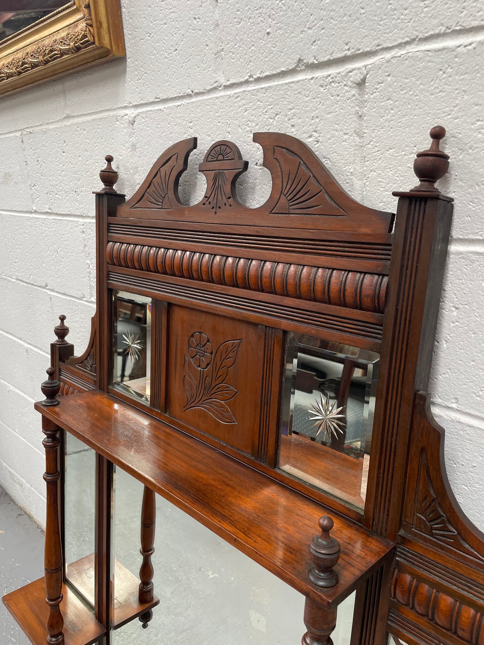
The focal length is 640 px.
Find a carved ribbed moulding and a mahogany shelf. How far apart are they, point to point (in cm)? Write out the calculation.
Carved ribbed moulding: pixel (257, 274), depth ≈ 84.6 cm
Mahogany shelf: pixel (220, 493), depth ≈ 81.9 cm
Offset across the image ≈ 28.6 cm
Depth offset = 84.6 − 81.9 = 2.7 cm
Straight-line distance = √(offset across the image² + depth offset²) = √(28.6² + 2.7²) = 28.7 cm
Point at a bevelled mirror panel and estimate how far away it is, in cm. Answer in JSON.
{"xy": [79, 517], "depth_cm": 121.4}
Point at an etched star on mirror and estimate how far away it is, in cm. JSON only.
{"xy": [326, 417], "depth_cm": 82.0}
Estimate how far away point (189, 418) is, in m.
0.990
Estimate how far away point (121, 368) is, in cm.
113.2
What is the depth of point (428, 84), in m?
0.726
